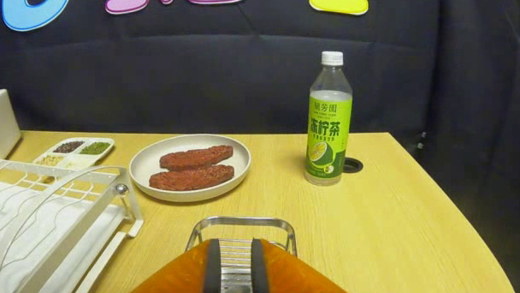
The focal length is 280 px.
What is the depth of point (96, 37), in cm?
60.1
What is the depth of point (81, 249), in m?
0.256
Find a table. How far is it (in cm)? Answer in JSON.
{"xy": [410, 237], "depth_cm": 26.3}
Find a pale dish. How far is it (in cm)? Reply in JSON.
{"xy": [142, 165], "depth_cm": 46.3}
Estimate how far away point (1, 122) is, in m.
0.499
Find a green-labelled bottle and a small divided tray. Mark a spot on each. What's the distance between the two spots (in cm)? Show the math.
Green-labelled bottle: pixel (327, 126), depth ≈ 36.5 cm
Small divided tray: pixel (73, 151), depth ≈ 52.1 cm
Offset across the image ≈ 47.3 cm
Depth offset = 52.1 - 36.5 = 15.6 cm
Distance = √(offset across the image² + depth offset²) = √(47.3² + 15.6²) = 49.8 cm
